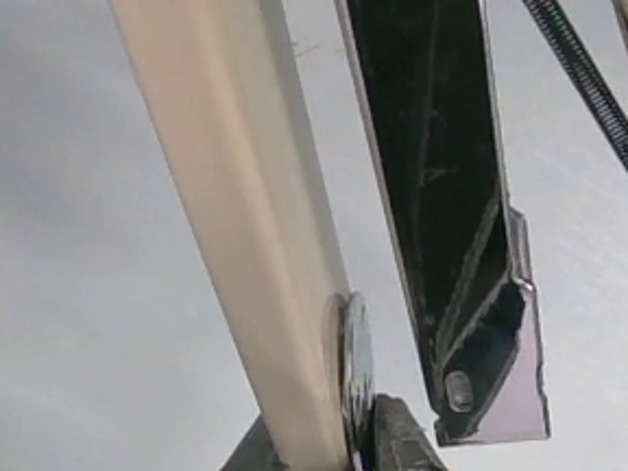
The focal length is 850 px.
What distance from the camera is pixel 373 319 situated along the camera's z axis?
0.681 feet

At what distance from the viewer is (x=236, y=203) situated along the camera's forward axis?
83 mm

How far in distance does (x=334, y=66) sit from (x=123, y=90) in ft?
0.164

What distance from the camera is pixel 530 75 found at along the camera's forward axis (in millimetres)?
206

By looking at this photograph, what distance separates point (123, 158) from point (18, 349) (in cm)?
5.2

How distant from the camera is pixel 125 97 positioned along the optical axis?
0.660 feet

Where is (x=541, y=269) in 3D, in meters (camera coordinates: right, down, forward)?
(0.058, 0.009, 0.210)

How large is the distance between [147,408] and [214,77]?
0.143m

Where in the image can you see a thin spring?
[557, 14]

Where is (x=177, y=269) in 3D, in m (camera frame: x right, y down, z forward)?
(-0.032, 0.009, 0.204)

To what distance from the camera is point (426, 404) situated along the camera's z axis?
209mm

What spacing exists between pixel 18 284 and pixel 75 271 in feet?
0.045

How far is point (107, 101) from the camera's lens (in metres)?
0.201

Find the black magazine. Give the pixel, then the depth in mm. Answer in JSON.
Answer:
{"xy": [415, 70], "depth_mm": 92}

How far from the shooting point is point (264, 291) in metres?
0.089

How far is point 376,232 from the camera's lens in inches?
8.11
